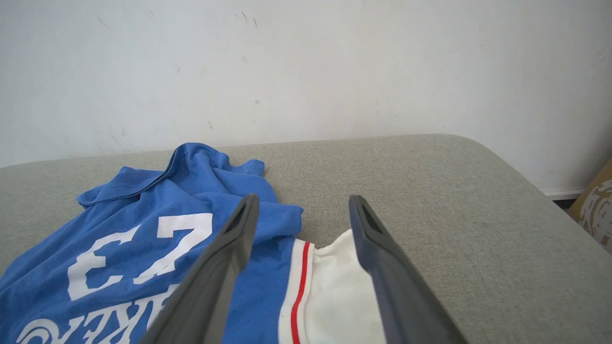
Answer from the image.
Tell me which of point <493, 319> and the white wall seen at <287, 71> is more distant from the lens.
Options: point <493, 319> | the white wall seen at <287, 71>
the white wall seen at <287, 71>
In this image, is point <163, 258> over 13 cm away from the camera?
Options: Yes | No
Yes
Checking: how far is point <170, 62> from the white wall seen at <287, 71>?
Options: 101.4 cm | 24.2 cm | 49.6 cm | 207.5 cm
24.2 cm
